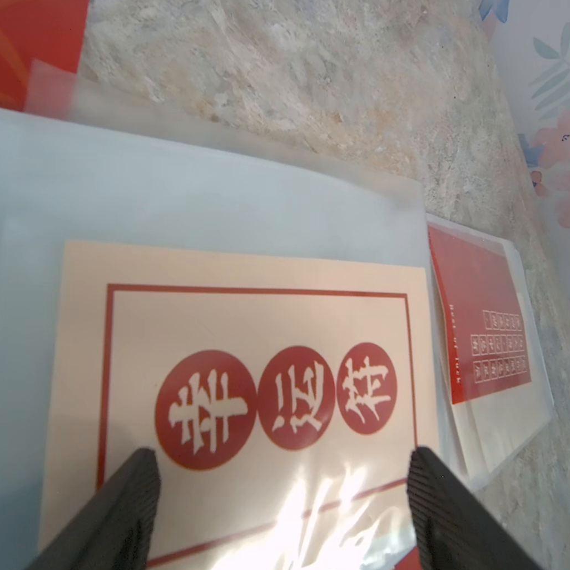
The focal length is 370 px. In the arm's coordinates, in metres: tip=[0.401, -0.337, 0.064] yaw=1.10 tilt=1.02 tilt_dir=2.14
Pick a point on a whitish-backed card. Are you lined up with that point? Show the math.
Whitish-backed card: at (253, 365)
Where the gripper would land, going straight down: (226, 449)
Error right in the picture ~ 0.008 m
Error up in the picture ~ 0.024 m
Picture right, in the arm's axes = (cos(yaw), sin(yaw)) = (cos(1.10), sin(1.10)) = (0.454, 0.891)
Picture up, in the arm's axes = (-sin(yaw), cos(yaw)) = (-0.891, 0.454)
Move = error right * picture right + error up * picture up = 0.008 * (0.454, 0.891) + 0.024 * (-0.891, 0.454) = (-0.018, 0.018) m
New position = tip + move = (0.401, -0.337) + (-0.018, 0.018) = (0.383, -0.319) m
Length of the move = sqrt((-0.018)**2 + 0.018**2) = 0.025 m
Lined up (within 0.02 m)? 0.025 >= 0.02, so no
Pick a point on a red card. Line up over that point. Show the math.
Red card: at (483, 314)
Where the gripper would land, going straight down: (226, 449)
Error right in the picture ~ 0.197 m
Error up in the picture ~ 0.063 m
Picture right, in the arm's axes = (cos(yaw), sin(yaw)) = (cos(1.10), sin(1.10)) = (0.454, 0.891)
Picture up, in the arm's axes = (-sin(yaw), cos(yaw)) = (-0.891, 0.454)
Move = error right * picture right + error up * picture up = 0.197 * (0.454, 0.891) + 0.063 * (-0.891, 0.454) = (0.033, 0.204) m
New position = tip + move = (0.401, -0.337) + (0.033, 0.204) = (0.434, -0.133) m
Length of the move = sqrt(0.033**2 + 0.204**2) = 0.207 m
Lined up before the move (within 0.02 m)? 0.207 >= 0.02, so no
